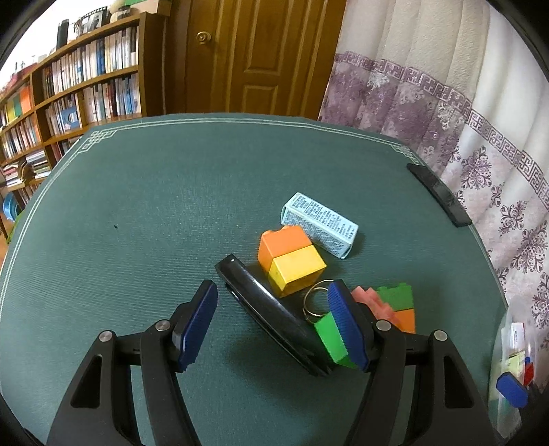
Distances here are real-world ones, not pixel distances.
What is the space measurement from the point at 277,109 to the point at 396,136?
768 millimetres

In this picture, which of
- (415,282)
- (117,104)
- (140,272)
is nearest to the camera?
(140,272)

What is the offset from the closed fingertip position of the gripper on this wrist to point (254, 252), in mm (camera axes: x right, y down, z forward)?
(-14, -16, 42)

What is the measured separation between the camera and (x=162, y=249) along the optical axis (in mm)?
160

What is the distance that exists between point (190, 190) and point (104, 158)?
185mm

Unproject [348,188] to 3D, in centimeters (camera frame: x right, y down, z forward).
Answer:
(9.8, -5.2, 25.3)

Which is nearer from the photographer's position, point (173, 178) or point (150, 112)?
point (173, 178)

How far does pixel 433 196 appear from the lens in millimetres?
295

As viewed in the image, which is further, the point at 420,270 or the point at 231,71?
the point at 231,71

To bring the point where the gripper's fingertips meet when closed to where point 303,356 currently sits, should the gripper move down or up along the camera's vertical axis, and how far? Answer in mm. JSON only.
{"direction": "down", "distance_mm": 38}

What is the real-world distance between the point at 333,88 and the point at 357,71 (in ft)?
0.515

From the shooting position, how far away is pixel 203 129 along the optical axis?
306 millimetres

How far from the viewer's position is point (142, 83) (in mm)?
608

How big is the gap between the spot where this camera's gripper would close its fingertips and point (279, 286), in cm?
0.9

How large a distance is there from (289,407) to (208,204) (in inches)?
7.30

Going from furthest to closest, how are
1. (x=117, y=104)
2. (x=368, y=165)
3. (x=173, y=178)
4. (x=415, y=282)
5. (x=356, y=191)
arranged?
(x=117, y=104)
(x=368, y=165)
(x=356, y=191)
(x=173, y=178)
(x=415, y=282)

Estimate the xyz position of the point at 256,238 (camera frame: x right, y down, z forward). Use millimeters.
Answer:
(-13, 8, 182)

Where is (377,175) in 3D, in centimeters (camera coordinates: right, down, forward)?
(16.6, -8.4, 29.4)

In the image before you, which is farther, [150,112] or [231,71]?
[231,71]

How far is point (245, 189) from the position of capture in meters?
0.222

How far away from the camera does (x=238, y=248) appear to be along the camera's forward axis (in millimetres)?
172

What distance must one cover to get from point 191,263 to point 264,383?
10.4 cm

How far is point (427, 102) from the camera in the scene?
344 millimetres

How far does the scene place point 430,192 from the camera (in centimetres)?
30.0

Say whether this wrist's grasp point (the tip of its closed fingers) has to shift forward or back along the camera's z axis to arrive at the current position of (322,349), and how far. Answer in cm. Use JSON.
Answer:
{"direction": "back", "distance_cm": 2.6}

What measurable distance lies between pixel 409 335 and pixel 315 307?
8.6 cm

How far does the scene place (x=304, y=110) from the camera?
3.418 feet
